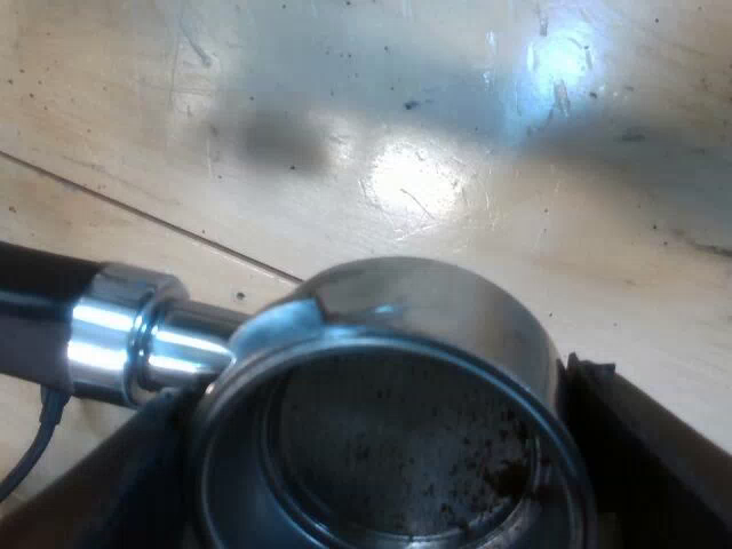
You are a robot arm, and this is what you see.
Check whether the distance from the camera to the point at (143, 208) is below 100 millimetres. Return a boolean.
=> False
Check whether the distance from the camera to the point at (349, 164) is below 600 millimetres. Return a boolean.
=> True
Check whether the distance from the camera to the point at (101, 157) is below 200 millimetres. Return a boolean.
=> False
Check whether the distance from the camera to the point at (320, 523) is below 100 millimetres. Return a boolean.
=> False
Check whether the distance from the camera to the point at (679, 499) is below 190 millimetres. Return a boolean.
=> True
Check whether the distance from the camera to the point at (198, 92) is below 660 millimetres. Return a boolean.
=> True
